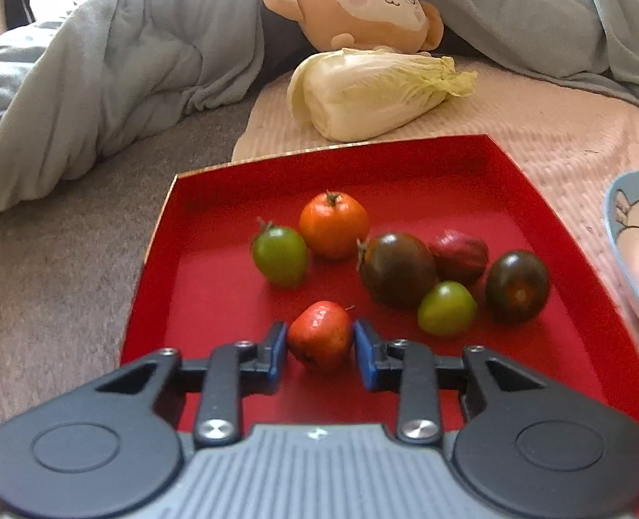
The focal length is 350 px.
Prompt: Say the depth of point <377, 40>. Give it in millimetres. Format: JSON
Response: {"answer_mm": 333}

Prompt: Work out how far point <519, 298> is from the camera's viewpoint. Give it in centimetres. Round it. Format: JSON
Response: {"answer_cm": 15}

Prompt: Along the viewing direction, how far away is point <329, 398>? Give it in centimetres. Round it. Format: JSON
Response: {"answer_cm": 15}

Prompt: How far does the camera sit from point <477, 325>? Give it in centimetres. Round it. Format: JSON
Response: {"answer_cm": 17}

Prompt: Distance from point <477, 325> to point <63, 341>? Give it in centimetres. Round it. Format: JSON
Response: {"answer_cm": 27}

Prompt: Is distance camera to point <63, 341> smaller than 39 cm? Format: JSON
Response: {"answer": true}

